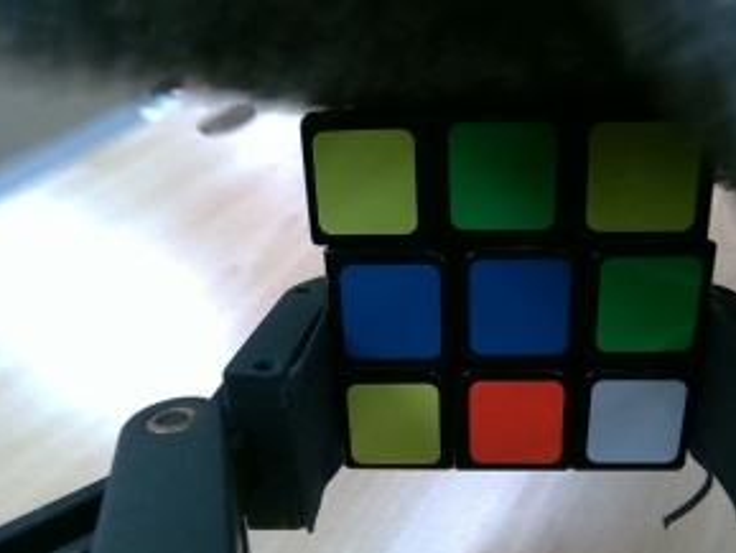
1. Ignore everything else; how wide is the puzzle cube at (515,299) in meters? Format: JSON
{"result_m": 0.057}
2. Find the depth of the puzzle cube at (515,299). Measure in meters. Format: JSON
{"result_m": 0.084}
